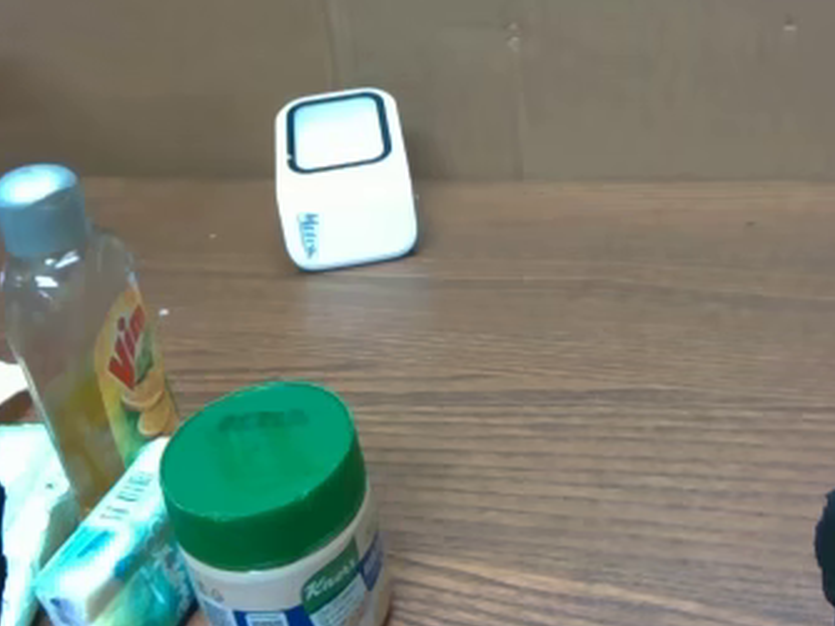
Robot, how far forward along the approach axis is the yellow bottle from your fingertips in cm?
Approx. 18.9 centimeters.
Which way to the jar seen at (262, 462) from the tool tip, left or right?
Left.
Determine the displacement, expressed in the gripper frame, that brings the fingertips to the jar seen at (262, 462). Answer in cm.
5.7 centimeters to the left, 11.1 centimeters down, 13.5 centimeters forward.
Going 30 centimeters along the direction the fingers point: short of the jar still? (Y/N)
N.
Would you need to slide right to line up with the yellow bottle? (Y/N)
N.
